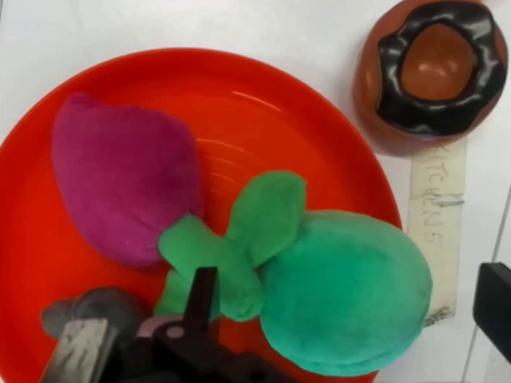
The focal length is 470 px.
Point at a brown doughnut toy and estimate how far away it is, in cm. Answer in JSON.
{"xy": [436, 68], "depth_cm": 18.9}
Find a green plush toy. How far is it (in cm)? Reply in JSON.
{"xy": [346, 296], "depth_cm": 15.9}
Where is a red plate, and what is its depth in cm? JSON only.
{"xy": [6, 193], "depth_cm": 20.4}
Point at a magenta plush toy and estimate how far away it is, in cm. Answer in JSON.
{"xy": [125, 180], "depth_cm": 17.3}
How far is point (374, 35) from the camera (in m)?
0.191
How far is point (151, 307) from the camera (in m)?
0.219
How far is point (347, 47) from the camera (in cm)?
21.4
